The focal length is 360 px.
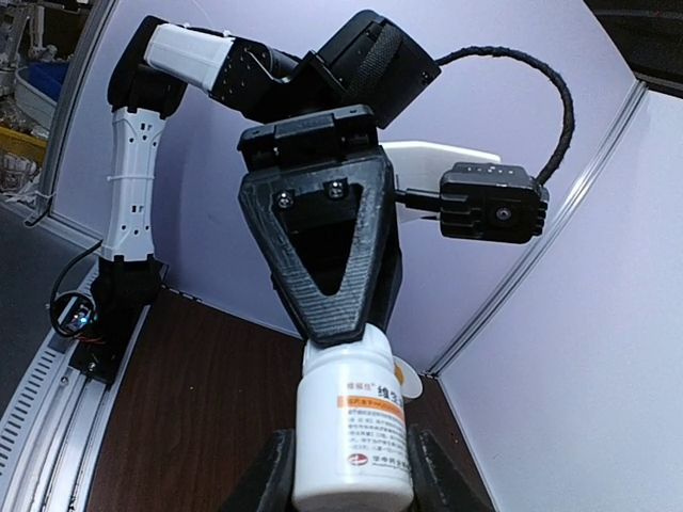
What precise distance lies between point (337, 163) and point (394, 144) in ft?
0.146

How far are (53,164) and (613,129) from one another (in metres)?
1.210

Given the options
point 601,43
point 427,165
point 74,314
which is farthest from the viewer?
point 601,43

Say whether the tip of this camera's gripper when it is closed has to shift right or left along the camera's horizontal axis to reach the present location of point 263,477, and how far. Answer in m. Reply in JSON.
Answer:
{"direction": "left", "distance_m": 0.020}

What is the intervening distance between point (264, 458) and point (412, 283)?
0.735m

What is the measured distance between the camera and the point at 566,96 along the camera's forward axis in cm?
17.3

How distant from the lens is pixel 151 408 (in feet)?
1.354

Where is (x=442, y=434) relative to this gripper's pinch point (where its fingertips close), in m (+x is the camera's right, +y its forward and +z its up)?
(0.208, 0.613, -0.341)

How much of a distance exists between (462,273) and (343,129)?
28.25 inches

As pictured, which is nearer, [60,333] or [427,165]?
[427,165]

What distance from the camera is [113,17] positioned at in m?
0.426

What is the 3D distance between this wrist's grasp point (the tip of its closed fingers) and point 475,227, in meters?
0.121

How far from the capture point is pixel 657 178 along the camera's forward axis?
566 millimetres

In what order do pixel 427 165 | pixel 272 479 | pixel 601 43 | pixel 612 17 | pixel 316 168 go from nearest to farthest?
1. pixel 272 479
2. pixel 316 168
3. pixel 427 165
4. pixel 601 43
5. pixel 612 17

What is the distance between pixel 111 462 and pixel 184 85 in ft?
1.536

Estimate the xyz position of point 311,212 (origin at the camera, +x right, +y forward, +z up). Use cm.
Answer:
(-1.4, 14.5, 1.6)

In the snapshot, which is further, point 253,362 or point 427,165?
point 253,362

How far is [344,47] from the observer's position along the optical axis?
8.13 inches

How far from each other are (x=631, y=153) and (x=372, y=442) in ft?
3.001

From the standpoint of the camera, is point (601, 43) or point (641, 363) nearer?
point (641, 363)

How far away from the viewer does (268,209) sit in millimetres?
138

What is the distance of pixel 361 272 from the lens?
117mm

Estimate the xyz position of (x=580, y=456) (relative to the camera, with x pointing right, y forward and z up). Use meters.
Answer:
(0.439, 0.508, -0.381)

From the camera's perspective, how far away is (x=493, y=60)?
1.880ft

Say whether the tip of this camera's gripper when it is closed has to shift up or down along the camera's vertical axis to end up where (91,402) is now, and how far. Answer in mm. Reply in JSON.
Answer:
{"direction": "down", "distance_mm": 137}

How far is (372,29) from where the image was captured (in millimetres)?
196

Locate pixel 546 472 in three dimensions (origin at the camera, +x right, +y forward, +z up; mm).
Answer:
(395, 547, -431)
